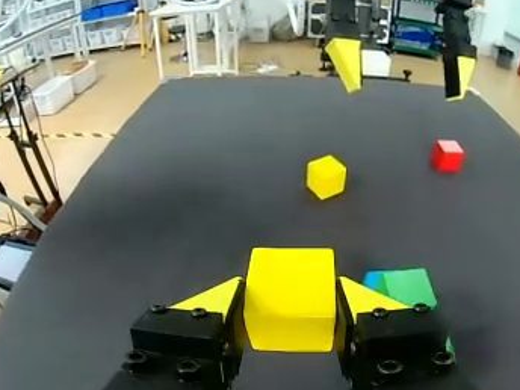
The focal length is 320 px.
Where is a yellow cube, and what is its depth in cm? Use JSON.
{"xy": [327, 173], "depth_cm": 32.6}
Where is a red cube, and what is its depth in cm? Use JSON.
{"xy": [448, 153], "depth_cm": 37.0}
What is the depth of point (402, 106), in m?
0.535
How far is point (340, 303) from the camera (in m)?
0.094
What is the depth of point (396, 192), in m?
0.348
